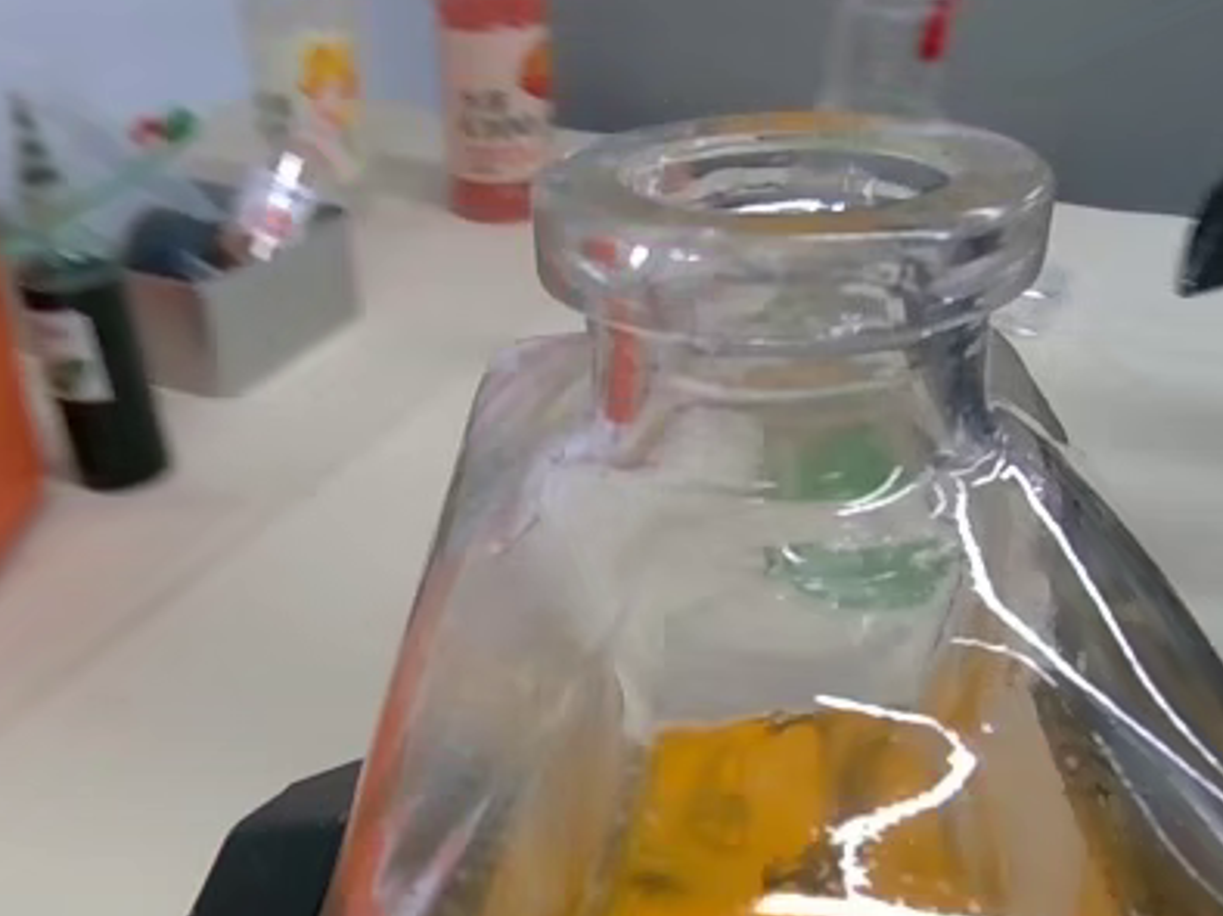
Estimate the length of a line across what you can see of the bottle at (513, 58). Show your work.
Physical size ≈ 6.1 cm
Endpoints: (443, 64), (551, 56)
Apparent size = sqrt((551 - 443)^2 + (64 - 56)^2) = 108 px
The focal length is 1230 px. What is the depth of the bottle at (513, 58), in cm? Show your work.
Distance = focal length * physical size / apparent size = 1230 * 6.1 / 108 = 69.5 cm
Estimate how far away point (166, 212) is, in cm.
53.4
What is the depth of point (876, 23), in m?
0.419
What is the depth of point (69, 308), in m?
0.434
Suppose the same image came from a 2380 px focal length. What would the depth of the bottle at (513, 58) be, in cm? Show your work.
Distance = focal length * physical size / apparent size = 2380 * 6.1 / 108 = 134.4 cm
